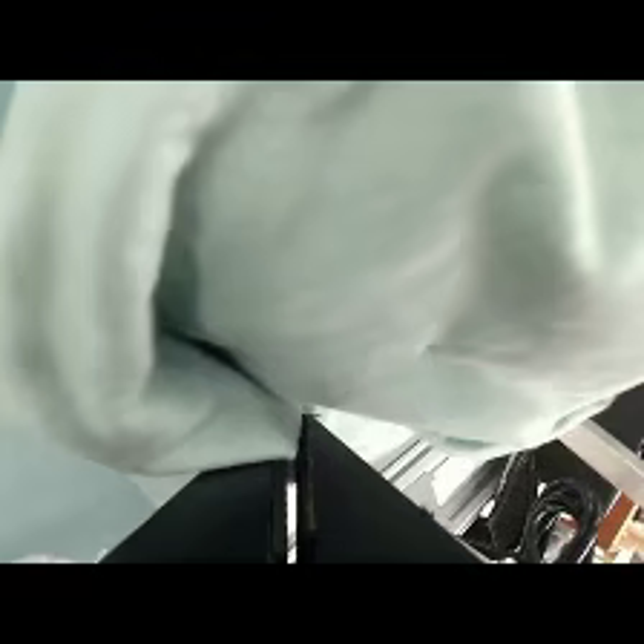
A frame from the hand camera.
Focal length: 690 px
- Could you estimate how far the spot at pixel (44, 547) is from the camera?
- 16.4 cm
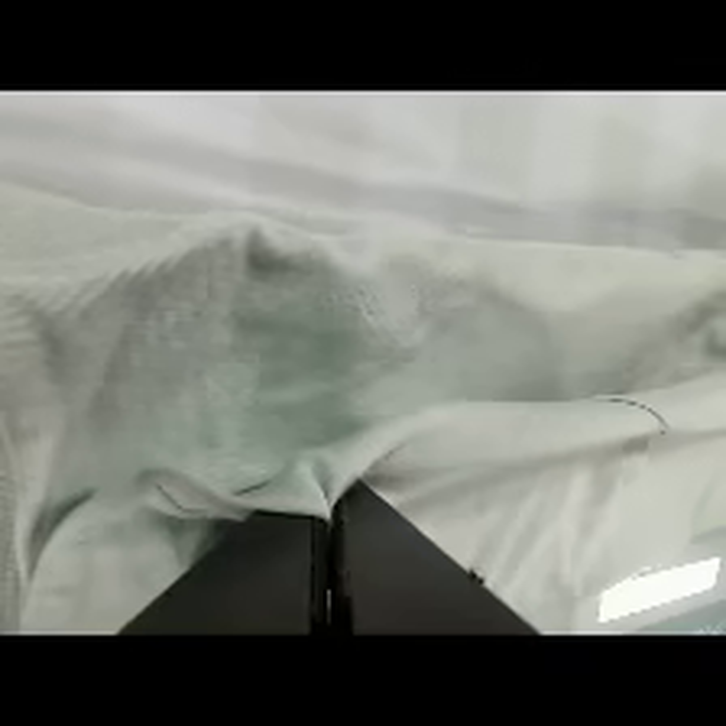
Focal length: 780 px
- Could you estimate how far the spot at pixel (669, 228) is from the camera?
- 36.1 cm
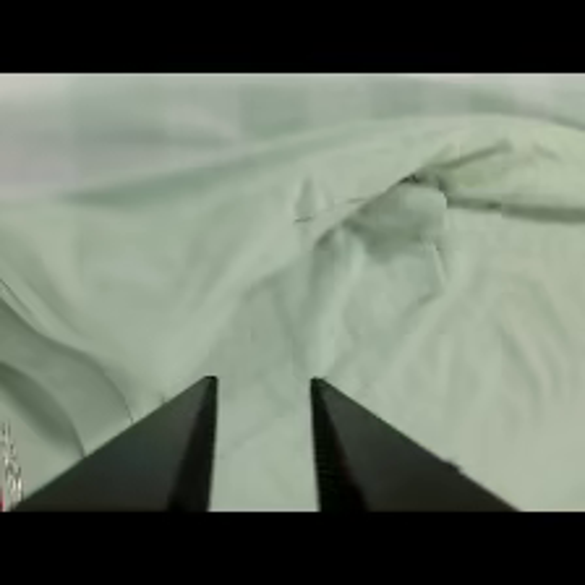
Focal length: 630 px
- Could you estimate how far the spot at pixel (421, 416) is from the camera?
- 38.0 cm
